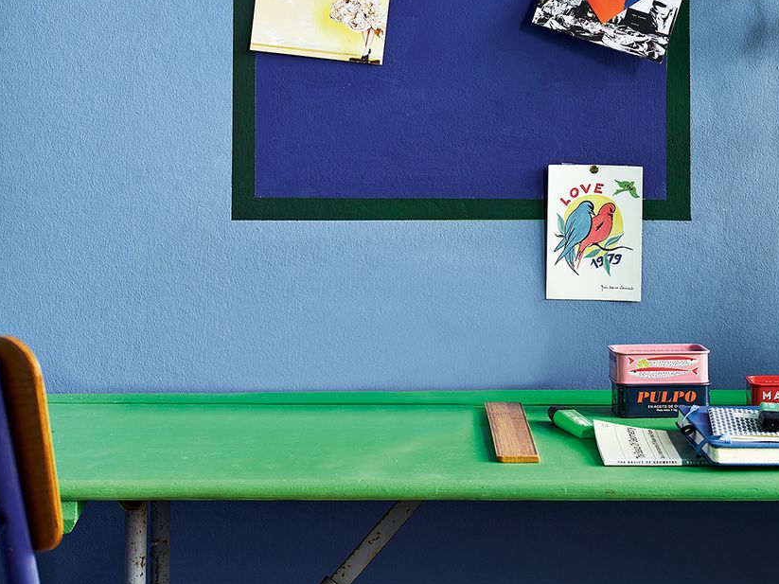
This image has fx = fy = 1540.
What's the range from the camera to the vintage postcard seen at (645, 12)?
164 cm

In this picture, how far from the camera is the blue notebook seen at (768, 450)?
139 cm

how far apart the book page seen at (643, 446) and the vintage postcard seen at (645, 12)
47 cm

